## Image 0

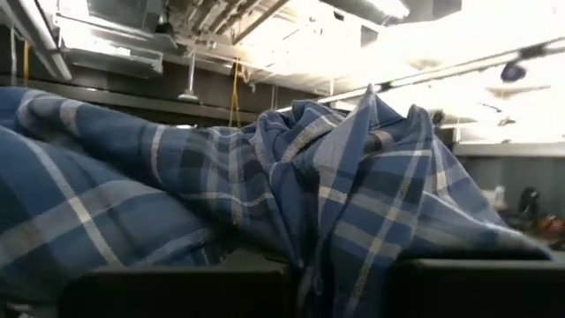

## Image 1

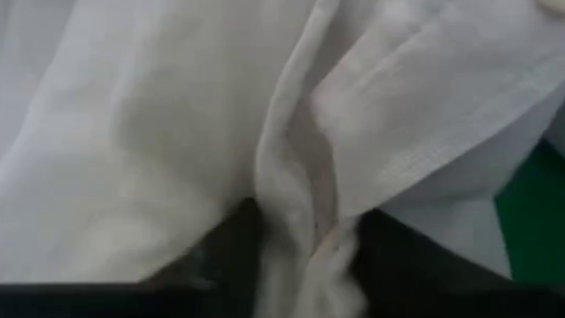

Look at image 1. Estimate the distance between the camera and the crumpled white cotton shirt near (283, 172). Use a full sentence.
From where the picture was taken, the crumpled white cotton shirt near (283, 172) is about 9.0 centimetres away.
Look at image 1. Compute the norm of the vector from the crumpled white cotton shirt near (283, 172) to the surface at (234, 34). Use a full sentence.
Taking depth into account, the crumpled white cotton shirt near (283, 172) and the surface at (234, 34) are 4.5 centimetres apart.
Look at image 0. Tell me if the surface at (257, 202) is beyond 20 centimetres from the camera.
No.
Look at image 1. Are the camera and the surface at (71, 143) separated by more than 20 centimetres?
No.
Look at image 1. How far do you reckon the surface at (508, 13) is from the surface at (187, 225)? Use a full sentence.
The direct distance between the surface at (508, 13) and the surface at (187, 225) works out to 9.4 centimetres.
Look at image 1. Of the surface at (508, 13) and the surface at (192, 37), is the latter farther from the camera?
Yes.
